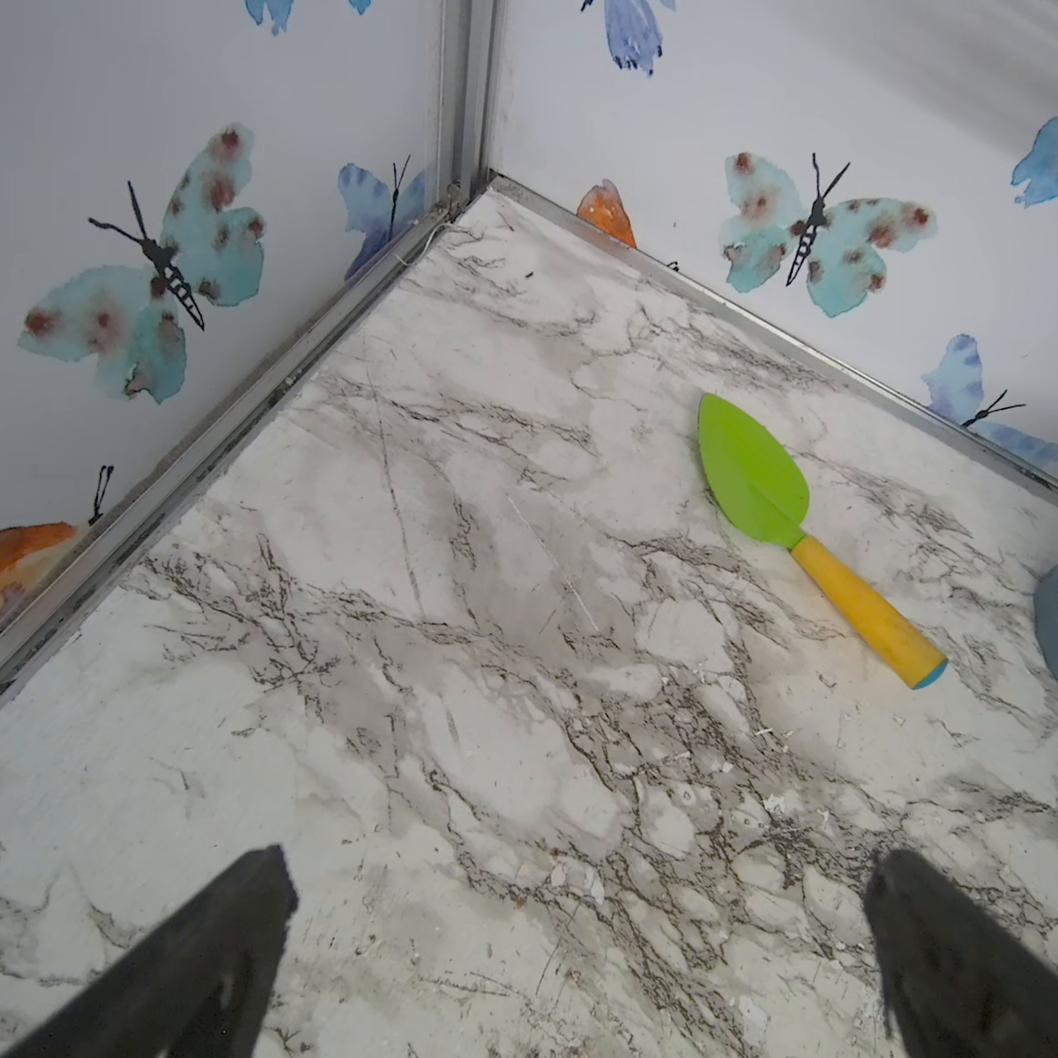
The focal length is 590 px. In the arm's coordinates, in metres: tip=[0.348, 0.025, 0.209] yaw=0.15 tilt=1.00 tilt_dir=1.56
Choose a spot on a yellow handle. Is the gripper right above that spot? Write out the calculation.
Yellow handle: at (886, 629)
Going straight down, the gripper lands at: (460, 887)
Gap right in the image: about 0.230 m
Gap up in the image: about 0.121 m
Image right, in the arm's axes = (cos(yaw), sin(yaw)) = (cos(0.15), sin(0.15)) = (0.989, 0.149)
Image up, in the arm's axes = (-sin(yaw), cos(yaw)) = (-0.149, 0.989)
Move = gap right * image right + gap up * image up = 0.230 * (0.989, 0.149) + 0.121 * (-0.149, 0.989) = (0.209, 0.154) m
Goal = tip + move = (0.348, 0.025) + (0.209, 0.154) = (0.557, 0.179) m
Distance to move = sqrt(0.209^2 + 0.154^2) = 0.260 m
Lined up (within 0.02 m)? 0.260 >= 0.02, so no
